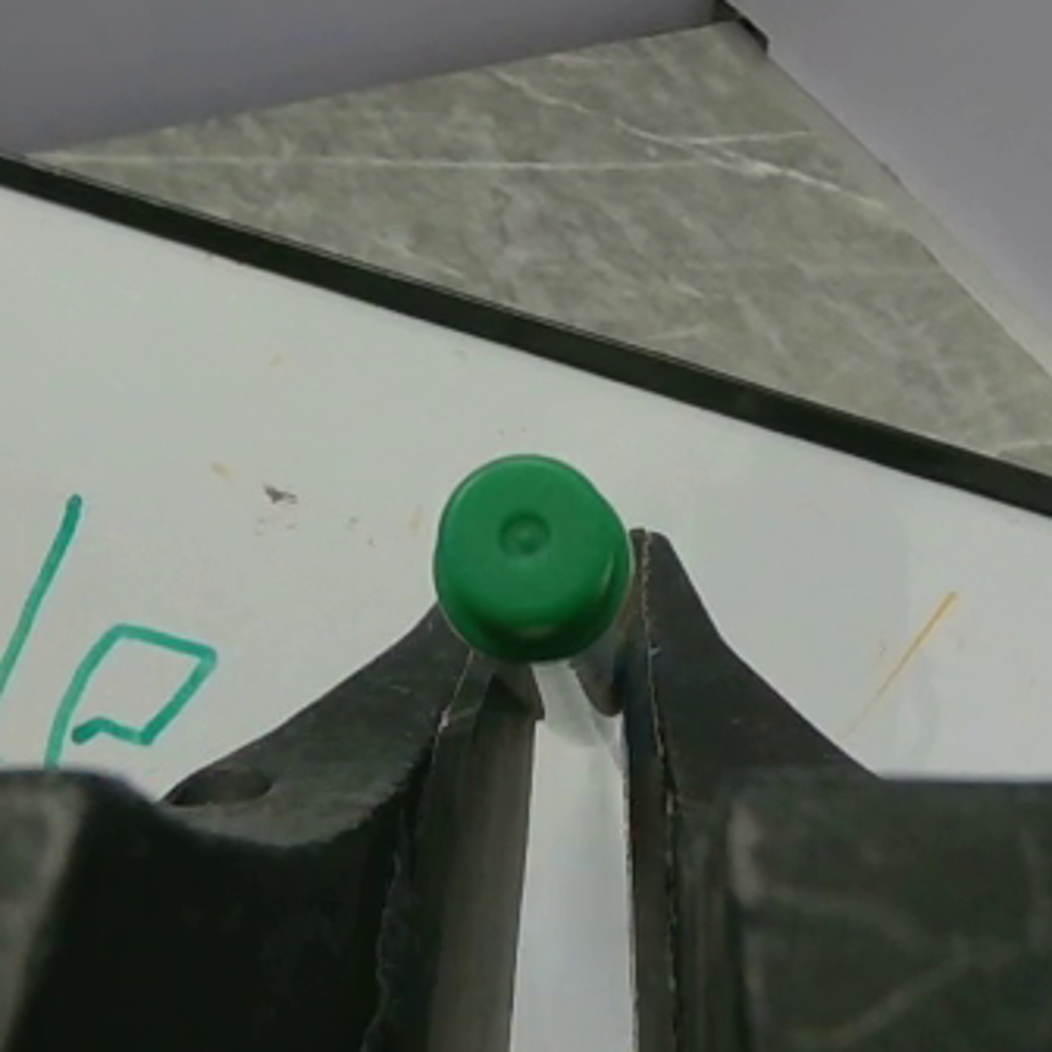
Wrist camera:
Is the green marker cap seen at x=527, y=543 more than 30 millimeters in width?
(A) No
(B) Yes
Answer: (A)
